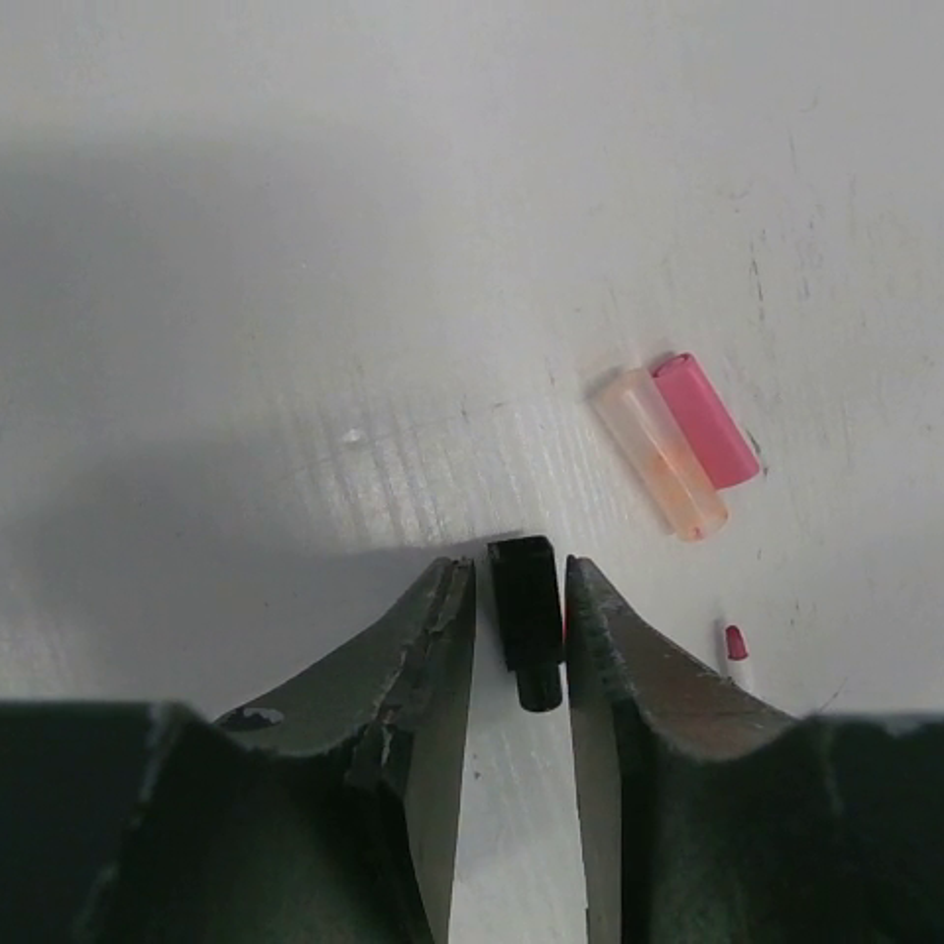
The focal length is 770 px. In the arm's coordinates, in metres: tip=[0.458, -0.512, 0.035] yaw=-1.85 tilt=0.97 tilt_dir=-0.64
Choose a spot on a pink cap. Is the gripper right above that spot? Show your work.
Pink cap: pixel (708, 427)
Going straight down, the gripper lands at: (516, 573)
Error right in the image: about 0.040 m
Error up in the image: about 0.029 m
Image right, in the arm's axes = (cos(yaw), sin(yaw)) = (cos(-1.85), sin(-1.85)) = (-0.276, -0.961)
Image up, in the arm's axes = (-sin(yaw), cos(yaw)) = (0.961, -0.276)
Move = error right * image right + error up * image up = 0.040 * (-0.276, -0.961) + 0.029 * (0.961, -0.276) = (0.017, -0.046) m
Target = tip + move = (0.458, -0.512) + (0.017, -0.046) = (0.475, -0.558) m
Length of the move = sqrt(0.017^2 + (-0.046)^2) = 0.049 m
Lined up (within 0.02 m)? 0.049 >= 0.02, so no
